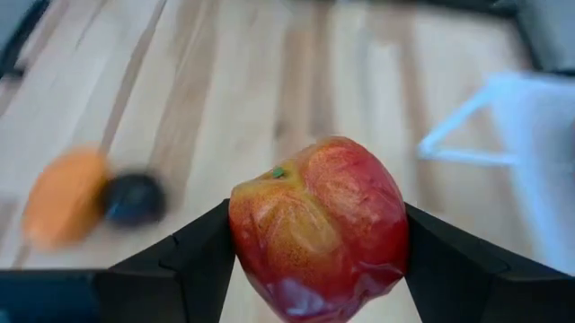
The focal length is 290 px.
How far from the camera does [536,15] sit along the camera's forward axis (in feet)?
1.638

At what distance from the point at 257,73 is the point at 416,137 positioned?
0.748 feet

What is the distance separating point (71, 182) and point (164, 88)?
163 mm

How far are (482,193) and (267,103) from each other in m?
0.291

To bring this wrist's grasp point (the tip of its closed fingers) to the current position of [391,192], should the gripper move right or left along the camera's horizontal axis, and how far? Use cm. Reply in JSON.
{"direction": "right", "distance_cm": 2.3}

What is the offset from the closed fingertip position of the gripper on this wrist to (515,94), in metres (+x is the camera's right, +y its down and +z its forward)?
(0.178, -0.075, 0.131)

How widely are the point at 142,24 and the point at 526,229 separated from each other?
56.4 cm

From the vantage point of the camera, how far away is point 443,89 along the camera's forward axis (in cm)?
42.5

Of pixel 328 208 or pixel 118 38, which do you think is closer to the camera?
pixel 328 208

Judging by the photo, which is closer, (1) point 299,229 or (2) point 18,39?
(1) point 299,229

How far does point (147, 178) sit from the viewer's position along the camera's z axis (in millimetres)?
262

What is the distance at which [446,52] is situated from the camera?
0.462m

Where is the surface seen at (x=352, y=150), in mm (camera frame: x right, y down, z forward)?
(21, -4, 98)

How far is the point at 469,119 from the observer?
1.330ft

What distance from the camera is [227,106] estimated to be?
363 millimetres

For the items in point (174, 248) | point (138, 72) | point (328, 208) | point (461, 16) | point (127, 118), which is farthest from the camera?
point (461, 16)

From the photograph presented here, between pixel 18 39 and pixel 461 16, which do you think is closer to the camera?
pixel 18 39

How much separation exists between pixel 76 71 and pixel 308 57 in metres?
0.299

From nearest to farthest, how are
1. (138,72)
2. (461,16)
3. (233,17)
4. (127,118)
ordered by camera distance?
(127,118) → (138,72) → (233,17) → (461,16)

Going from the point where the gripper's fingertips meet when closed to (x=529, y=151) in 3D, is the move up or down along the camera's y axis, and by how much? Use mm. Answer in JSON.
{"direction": "up", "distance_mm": 26}

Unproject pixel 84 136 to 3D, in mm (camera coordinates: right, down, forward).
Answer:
(-228, -28, 321)

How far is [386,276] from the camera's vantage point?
88 mm

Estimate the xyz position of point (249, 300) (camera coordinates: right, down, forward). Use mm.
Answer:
(-38, 131, 273)

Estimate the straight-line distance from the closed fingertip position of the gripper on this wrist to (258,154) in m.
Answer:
0.237

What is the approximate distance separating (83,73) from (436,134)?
0.439 metres

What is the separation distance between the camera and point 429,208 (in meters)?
0.339

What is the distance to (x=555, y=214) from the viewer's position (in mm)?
197
